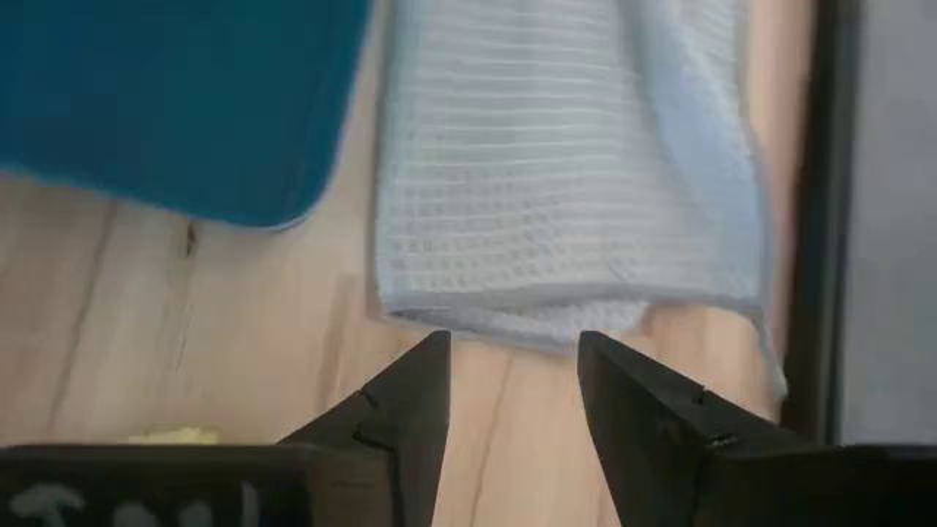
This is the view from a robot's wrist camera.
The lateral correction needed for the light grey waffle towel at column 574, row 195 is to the right.
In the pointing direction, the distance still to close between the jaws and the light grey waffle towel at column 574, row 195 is 5 inches.
